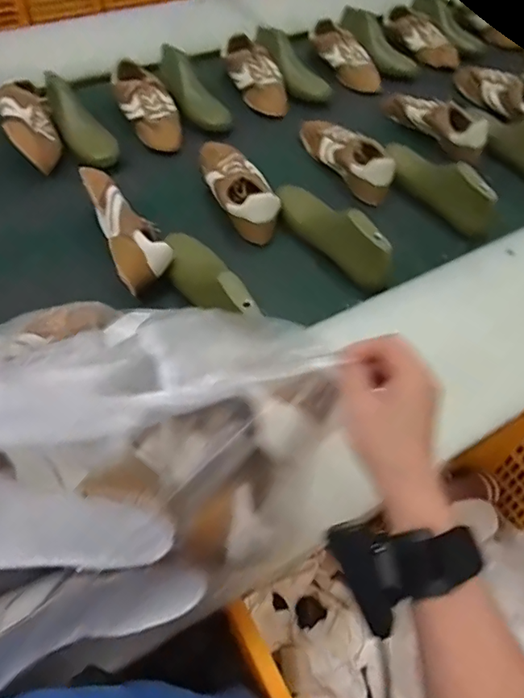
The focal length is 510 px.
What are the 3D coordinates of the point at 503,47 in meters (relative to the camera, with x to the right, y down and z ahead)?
(0.683, -0.853, 1.442)

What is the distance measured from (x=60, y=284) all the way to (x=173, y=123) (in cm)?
47.4

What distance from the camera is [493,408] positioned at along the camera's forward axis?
66.8 cm

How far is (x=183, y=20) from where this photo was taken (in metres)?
1.354

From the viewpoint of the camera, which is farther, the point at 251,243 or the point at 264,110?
the point at 264,110

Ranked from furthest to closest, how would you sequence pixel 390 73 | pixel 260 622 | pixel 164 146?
1. pixel 390 73
2. pixel 164 146
3. pixel 260 622

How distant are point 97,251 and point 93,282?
53mm

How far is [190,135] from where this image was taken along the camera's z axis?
105.0 cm

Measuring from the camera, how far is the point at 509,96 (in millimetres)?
1138

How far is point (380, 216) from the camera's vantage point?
3.354ft

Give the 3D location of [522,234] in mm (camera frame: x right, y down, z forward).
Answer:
(440, -192, 860)

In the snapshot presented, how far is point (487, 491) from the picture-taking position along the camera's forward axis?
1.004 m

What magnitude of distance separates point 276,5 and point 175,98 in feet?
2.199

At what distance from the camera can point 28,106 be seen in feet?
3.175

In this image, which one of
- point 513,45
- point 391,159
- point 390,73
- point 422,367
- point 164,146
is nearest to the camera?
point 422,367

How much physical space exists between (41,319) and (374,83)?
3.533ft

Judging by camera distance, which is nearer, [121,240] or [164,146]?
[121,240]

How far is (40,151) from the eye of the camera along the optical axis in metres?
0.969

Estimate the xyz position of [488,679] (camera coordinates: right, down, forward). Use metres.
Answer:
(0.122, 0.177, 0.274)

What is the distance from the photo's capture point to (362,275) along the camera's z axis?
31.56 inches

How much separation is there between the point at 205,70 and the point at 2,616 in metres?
1.155

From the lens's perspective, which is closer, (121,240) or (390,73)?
(121,240)

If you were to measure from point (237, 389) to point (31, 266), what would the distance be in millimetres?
551
